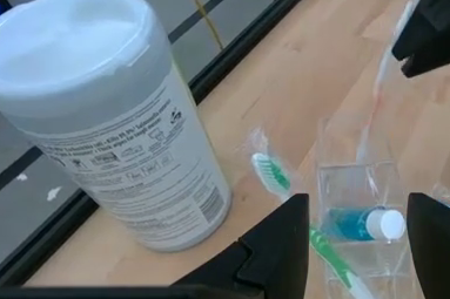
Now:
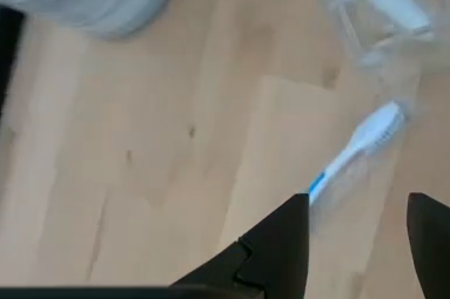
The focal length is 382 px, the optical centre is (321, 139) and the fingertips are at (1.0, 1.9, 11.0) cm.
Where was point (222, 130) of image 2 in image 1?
out of view
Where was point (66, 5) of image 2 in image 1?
[152, 228]
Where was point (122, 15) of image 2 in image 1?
[182, 239]
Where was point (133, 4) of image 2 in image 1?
[190, 235]
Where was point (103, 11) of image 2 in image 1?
[172, 235]
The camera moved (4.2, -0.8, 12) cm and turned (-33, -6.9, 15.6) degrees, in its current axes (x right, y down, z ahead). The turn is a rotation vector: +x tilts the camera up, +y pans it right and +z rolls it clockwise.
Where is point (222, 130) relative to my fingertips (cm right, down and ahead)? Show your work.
Match in image 1: out of view, so can't triangulate
Estimated depth: about 25.0 cm
Right of the camera = (x - centre x) * depth / focal length = (222 - 321) * 25.0 / 382 = -6.5 cm
Down from the camera = (y - centre y) * depth / focal length = (130 - 139) * 25.0 / 382 = -0.6 cm
Offset = (right, down, depth) - fingertips = (-6.5, -0.6, 25.0) - (1.0, 1.9, 11.0) = (-7.5, -2.5, 14.0) cm
Between the fingers? no
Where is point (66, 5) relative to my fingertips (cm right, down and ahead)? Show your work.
Match in image 1: (152, 228)
Lens distortion: small
Corrected for the turn = (152, 228) rotated by (33, 6.9, -15.6) degrees = (203, 40)
Disparity in x = 203 - 66 = 137 px
Pixels from centre = 203 - 321 = -118 px
Depth = (focal length * move right - pixels from centre * move ahead) / disparity = (382 * 4.2 - (-118) * 12) / 137 = (1604.4 - (-1416)) / 137 = 3020.4 / 137 = 22.0 cm
Right of the camera: about -14.9 cm
Down from the camera: about -7.9 cm
Offset = (right, down, depth) - fingertips = (-14.9, -7.9, 22.0) - (1.0, 1.9, 11.0) = (-15.9, -9.8, 11.0) cm
Between the fingers? no
